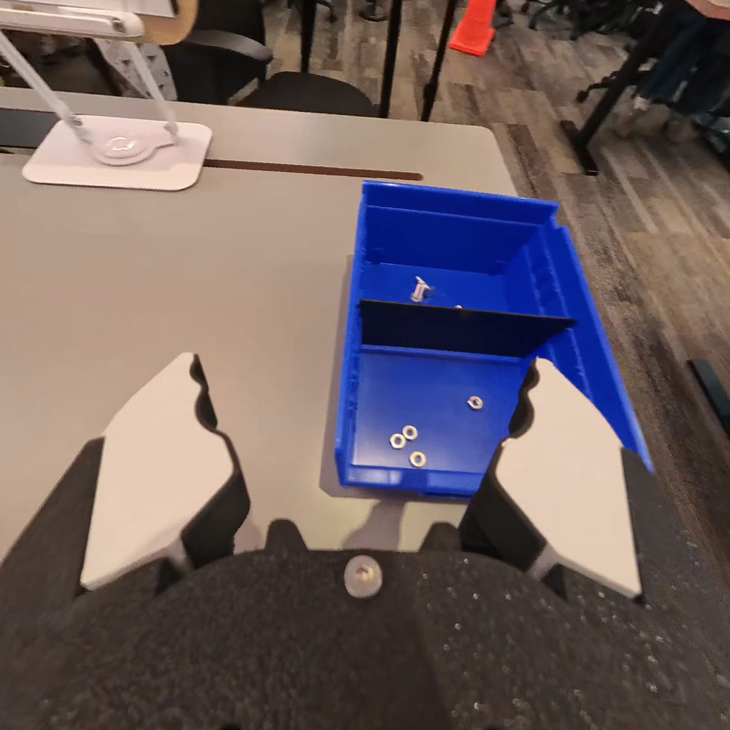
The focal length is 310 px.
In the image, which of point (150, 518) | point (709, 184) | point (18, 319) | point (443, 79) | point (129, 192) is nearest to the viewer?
point (150, 518)

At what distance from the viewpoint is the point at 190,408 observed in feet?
0.29

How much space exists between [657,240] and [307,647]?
233.8cm

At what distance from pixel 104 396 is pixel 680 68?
3.07 metres

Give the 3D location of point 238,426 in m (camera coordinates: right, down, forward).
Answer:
(-0.122, 0.059, 0.296)

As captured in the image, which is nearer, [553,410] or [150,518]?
[150,518]

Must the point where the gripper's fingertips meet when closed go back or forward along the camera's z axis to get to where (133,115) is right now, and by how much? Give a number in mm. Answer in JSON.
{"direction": "forward", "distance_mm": 362}

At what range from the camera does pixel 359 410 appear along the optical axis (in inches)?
12.24

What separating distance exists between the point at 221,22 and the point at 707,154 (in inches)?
118.63

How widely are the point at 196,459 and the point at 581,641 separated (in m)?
0.08

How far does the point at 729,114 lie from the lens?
204.5cm

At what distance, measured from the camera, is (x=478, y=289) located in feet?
1.30

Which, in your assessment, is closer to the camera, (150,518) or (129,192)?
(150,518)

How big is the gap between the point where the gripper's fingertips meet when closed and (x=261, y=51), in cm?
99.1

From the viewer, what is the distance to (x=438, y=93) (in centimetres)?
215.9

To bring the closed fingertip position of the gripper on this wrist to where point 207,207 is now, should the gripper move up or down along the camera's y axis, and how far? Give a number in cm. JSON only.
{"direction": "up", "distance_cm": 20.9}

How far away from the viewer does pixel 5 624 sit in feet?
0.15

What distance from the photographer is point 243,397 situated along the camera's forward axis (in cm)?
30.9

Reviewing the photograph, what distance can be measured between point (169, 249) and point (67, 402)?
0.679 feet

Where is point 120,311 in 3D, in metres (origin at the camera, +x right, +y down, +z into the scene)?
(-0.272, -0.060, 0.341)

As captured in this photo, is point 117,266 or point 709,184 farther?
point 709,184

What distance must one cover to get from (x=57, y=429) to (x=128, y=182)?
13.85 inches

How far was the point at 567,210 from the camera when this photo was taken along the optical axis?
1.68m

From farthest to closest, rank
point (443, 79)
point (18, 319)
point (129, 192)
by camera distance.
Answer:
point (443, 79) → point (129, 192) → point (18, 319)

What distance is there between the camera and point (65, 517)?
0.197 ft

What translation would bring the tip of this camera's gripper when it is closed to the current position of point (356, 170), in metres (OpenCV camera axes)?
(-0.014, -0.303, 0.348)

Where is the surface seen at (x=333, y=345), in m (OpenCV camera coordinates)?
(-0.036, -0.022, 0.345)
